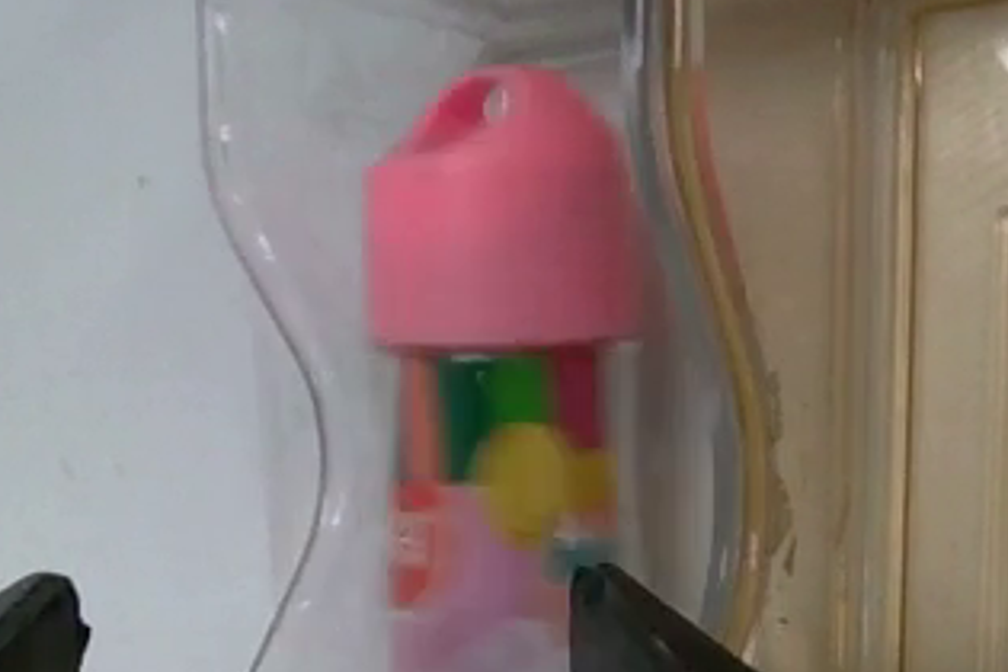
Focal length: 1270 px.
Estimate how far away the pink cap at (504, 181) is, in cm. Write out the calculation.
True size ≈ 4.2 cm
Opposite edges: (504, 68), (504, 347)
Size in pixels = 347 − 68 = 279 px
Distance = focal length × true size ÷ size in pixels = 1270 × 4.2 ÷ 279 = 19.1 cm
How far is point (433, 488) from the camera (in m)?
0.195
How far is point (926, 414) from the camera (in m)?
0.189
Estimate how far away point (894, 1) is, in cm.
18.4
